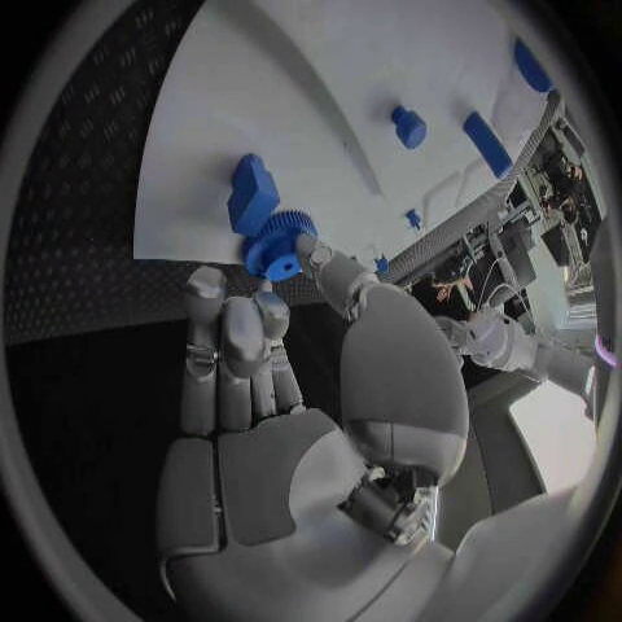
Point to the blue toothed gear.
275,248
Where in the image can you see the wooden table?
not visible
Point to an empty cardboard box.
no empty cardboard box in this image
